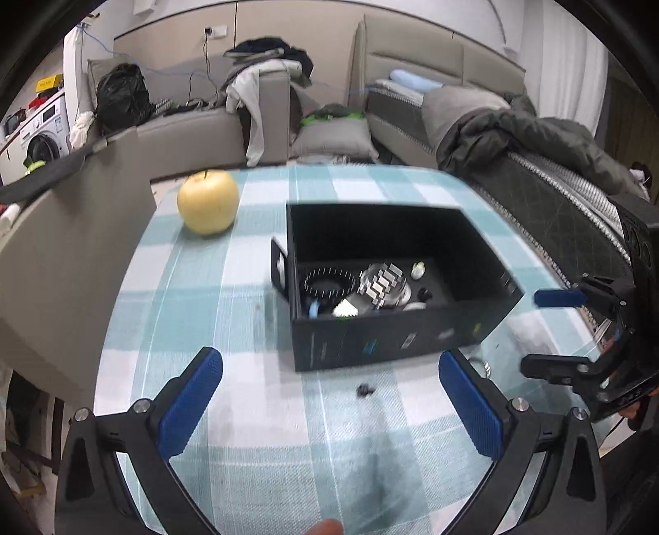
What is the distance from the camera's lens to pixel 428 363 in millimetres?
191

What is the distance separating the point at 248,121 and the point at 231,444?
4.047 ft

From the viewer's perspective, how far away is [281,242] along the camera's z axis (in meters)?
0.280

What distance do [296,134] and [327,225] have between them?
59.90 inches

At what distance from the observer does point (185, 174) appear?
1146mm

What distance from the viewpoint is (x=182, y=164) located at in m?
1.075

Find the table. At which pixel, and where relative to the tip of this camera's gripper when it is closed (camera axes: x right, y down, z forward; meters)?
(198, 321), offset (-0.115, 0.001, 0.070)

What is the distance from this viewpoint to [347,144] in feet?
4.062

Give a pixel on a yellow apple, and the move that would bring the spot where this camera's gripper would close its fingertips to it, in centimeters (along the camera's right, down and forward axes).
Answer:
(208,201), offset (-12.6, -11.8, 10.6)

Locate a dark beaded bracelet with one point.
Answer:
(330, 281)

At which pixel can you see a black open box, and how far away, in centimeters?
(383, 342), 16.0 centimeters

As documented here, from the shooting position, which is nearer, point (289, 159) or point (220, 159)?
point (220, 159)

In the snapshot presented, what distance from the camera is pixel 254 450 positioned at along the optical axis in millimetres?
137

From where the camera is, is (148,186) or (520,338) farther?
(148,186)

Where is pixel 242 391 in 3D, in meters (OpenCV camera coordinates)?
(-0.063, 0.081, 0.165)

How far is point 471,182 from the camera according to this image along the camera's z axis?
73.2 cm

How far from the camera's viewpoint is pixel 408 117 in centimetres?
102.4

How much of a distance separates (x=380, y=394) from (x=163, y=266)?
255 mm

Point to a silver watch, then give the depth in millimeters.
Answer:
(383, 283), 222 millimeters

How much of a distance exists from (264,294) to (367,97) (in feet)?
5.782

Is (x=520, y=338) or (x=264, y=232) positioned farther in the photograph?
(x=264, y=232)

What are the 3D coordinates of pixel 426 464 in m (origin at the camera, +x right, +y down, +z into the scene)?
(0.068, 0.129, 0.134)
